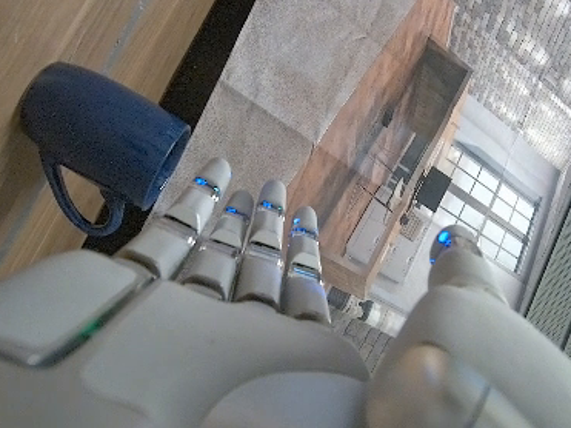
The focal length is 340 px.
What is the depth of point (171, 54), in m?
0.529
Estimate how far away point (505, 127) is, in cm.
76.2
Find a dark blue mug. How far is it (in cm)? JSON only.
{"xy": [103, 133], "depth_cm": 26.4}
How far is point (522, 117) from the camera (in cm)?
77.4
